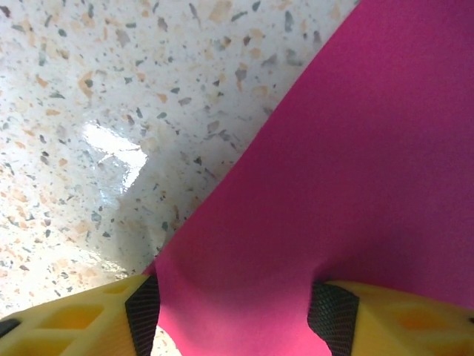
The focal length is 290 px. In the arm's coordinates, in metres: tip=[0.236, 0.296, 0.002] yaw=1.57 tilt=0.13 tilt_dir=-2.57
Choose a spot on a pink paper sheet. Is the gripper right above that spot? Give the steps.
Pink paper sheet: at (351, 187)
Going straight down, the gripper lands at: (242, 288)
Offset right in the image ~ 0.029 m
Offset up in the image ~ 0.036 m
Image right, in the arm's axes = (cos(yaw), sin(yaw)) = (cos(1.57), sin(1.57)) = (0.001, 1.000)
Image up, in the arm's axes = (-sin(yaw), cos(yaw)) = (-1.000, 0.001)
Move = offset right * image right + offset up * image up = 0.029 * (0.001, 1.000) + 0.036 * (-1.000, 0.001) = (-0.036, 0.029) m
Goal = tip + move = (0.236, 0.296) + (-0.036, 0.029) = (0.200, 0.325) m
Length of the move = sqrt((-0.036)**2 + 0.029**2) = 0.046 m
Lined up (within 0.02 m)? 0.046 >= 0.02, so no
